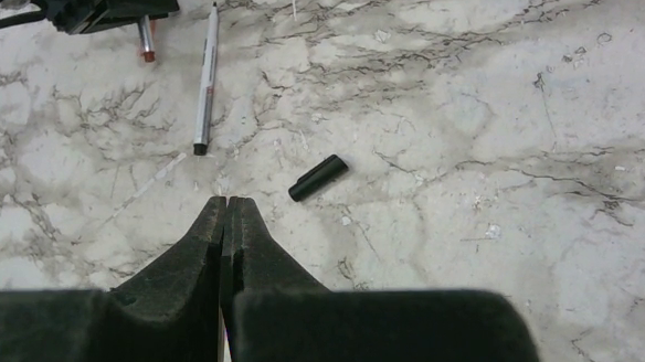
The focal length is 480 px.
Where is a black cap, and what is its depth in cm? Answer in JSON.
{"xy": [323, 174], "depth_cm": 30.2}
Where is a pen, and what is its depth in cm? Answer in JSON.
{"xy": [205, 95], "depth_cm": 38.0}
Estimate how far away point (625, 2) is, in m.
0.242
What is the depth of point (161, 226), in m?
0.377
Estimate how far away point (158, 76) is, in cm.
42.8
